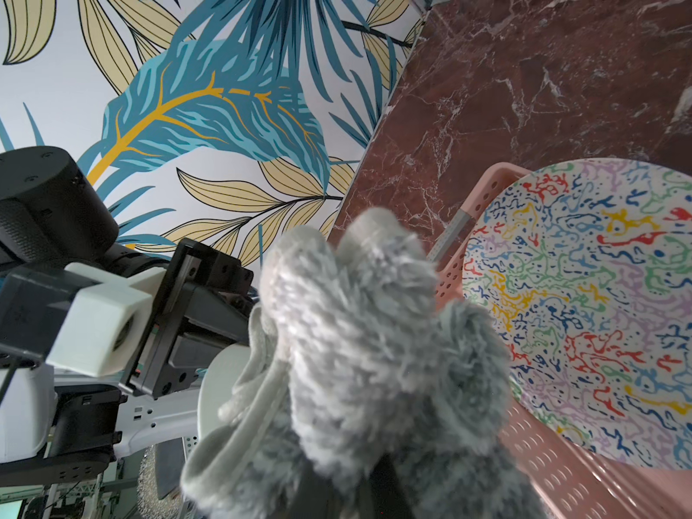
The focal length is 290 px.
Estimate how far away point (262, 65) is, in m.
0.566
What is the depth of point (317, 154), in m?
0.696
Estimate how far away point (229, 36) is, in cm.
52.1
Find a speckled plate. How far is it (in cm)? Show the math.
Position in the image: (617, 265)
Edge pixels: (615, 159), (615, 459)
Size in pixels = 459 - 159 = 300 px
Actual size ≈ 24.2 cm
Depth = focal length × actual size / size in pixels = 290 × 24.2 / 300 = 23.4 cm
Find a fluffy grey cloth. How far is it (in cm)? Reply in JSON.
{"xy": [354, 409], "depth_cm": 6.4}
